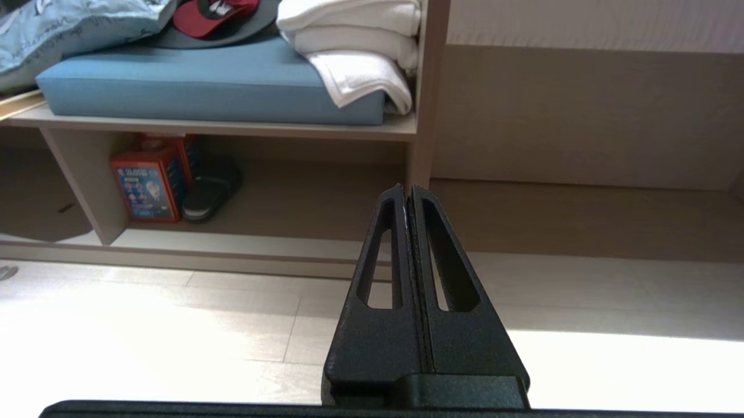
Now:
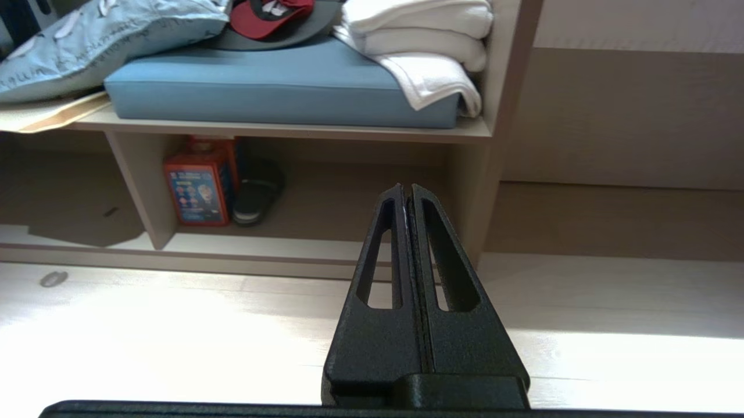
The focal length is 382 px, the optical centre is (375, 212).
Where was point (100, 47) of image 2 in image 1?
[35, 45]
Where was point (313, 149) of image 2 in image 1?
[273, 147]
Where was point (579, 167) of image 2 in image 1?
[539, 166]
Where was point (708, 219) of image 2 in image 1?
[664, 218]
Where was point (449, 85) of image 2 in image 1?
[370, 82]
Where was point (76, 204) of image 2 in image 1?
[33, 200]
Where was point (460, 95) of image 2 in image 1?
[384, 92]
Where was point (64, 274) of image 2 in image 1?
[14, 268]
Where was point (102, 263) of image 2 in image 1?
[53, 258]
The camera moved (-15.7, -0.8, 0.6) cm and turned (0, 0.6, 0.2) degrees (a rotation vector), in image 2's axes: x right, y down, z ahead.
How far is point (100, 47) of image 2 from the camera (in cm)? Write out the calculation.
Same point in image 1: (35, 45)
Lens distortion: small
With the camera's turn undone = (35, 45) rotated by (0, -0.6, -0.2) degrees = (27, 45)
Shift in x = 27 − 100 = -73 px
Pixels from centre = 27 − 375 = -348 px
Depth = (focal length × move right − pixels from centre × move ahead) ÷ shift = (382 × (-15.7) − (-348) × 0.6) ÷ (-73) = (-5997.4 − (-208.8)) ÷ (-73) = -5788.6 ÷ (-73) = 79.3 cm
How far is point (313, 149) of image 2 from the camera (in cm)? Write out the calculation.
Same point in image 1: (273, 147)
Lens distortion: small
With the camera's turn undone = (273, 147) rotated by (0, -0.6, -0.2) degrees = (268, 147)
Shift in x = 268 − 313 = -45 px
Pixels from centre = 268 − 375 = -107 px
Depth = (focal length × move right − pixels from centre × move ahead) ÷ shift = (382 × (-15.7) − (-107) × 0.6) ÷ (-45) = (-5997.4 − (-64.2)) ÷ (-45) = -5933.2 ÷ (-45) = 131.8 cm
